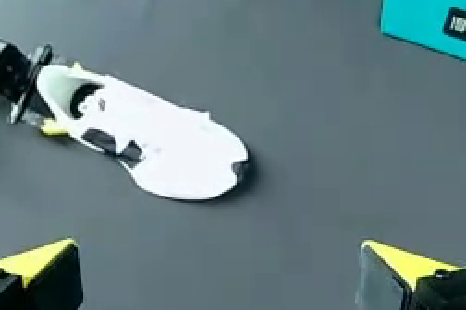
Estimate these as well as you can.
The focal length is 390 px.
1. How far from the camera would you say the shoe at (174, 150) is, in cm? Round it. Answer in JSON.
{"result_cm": 44}
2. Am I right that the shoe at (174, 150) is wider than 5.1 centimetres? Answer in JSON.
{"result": true}
